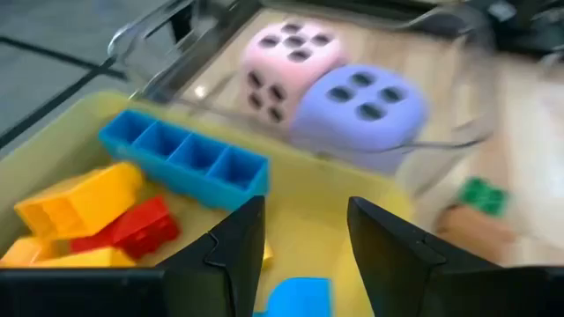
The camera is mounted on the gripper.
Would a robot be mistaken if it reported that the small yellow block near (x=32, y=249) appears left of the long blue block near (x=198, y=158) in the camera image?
No.
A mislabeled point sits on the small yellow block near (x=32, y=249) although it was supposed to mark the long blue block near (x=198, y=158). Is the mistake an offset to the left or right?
Left.
